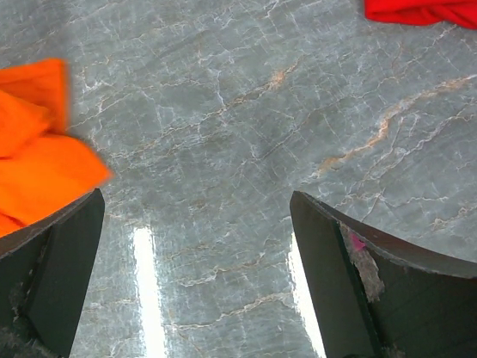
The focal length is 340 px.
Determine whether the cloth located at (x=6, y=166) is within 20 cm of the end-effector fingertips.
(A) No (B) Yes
(A)
